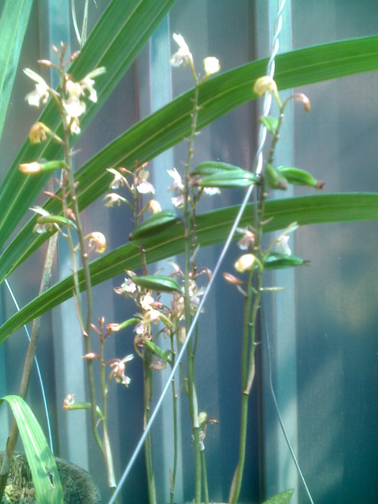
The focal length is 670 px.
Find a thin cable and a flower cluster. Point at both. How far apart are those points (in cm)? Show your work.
Thin cable: at (276, 404), depth ~ 46.3 cm
Flower cluster: at (66, 91), depth ~ 37.8 cm
Difference in the image plane ~ 23.5 cm
Depth difference = 46.3 - 37.8 = 8.5 cm
Distance = sqrt(difference in the image plane**2 + depth difference**2) = sqrt(23.5**2 + 8.5**2) = 25.0 cm
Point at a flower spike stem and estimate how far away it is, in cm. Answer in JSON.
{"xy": [186, 291], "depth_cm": 37.9}
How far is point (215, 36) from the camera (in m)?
0.632
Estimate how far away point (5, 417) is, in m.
0.656
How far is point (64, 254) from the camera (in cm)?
63.3
